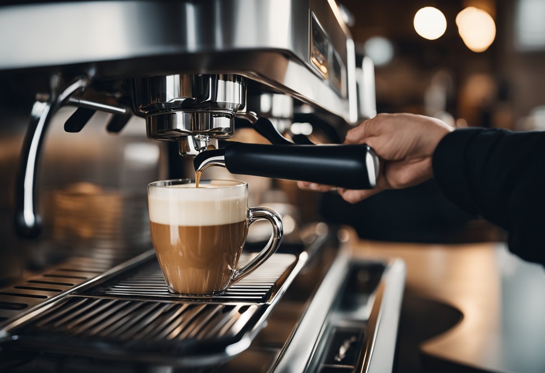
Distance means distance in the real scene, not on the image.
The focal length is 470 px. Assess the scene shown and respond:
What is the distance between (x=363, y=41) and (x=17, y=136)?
4344 mm

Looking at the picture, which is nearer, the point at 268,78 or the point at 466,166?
the point at 268,78

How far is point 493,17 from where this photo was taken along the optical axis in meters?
4.40

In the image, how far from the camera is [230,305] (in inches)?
15.5

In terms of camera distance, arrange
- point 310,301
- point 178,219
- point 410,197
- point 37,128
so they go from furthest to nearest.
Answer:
point 410,197 → point 310,301 → point 178,219 → point 37,128

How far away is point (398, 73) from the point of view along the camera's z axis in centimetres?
451

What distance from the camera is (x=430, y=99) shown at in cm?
438

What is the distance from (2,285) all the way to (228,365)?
10.8 inches

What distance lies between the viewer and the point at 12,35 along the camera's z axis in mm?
328

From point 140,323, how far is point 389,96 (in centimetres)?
441

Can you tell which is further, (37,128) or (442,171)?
(442,171)

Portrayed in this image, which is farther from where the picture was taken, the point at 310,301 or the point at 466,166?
the point at 310,301

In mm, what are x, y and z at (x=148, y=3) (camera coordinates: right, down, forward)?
(-80, -119, 303)

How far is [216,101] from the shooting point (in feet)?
1.21

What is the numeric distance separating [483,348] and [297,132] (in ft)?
1.26

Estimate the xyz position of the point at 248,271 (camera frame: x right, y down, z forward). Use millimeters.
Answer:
(-24, 85, 463)

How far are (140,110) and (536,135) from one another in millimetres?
372

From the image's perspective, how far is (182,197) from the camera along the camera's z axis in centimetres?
41

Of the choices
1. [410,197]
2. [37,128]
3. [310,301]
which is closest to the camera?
[37,128]

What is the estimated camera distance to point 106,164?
682 millimetres

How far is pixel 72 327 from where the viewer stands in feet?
1.14

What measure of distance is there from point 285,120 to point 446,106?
429cm

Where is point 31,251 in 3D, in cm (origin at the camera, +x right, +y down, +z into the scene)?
(-29, 8, 56)
